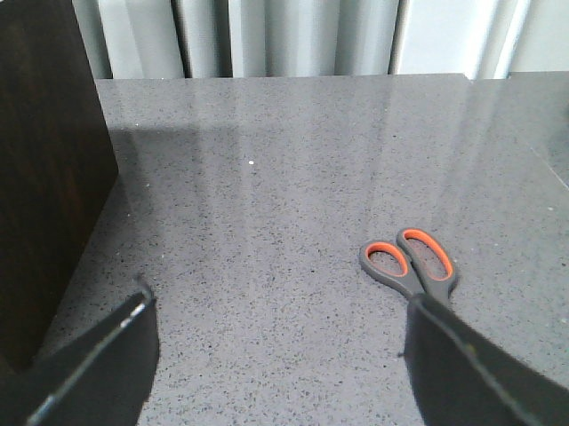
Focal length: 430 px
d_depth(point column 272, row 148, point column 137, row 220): 10.9 cm
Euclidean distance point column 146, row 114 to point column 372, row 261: 38.5 cm
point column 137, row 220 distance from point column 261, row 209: 12.4 cm
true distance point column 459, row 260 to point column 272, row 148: 25.7 cm
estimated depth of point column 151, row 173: 49.6 cm
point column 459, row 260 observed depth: 39.6 cm
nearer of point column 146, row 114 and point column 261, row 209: Point column 261, row 209
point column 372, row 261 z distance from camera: 39.4 cm
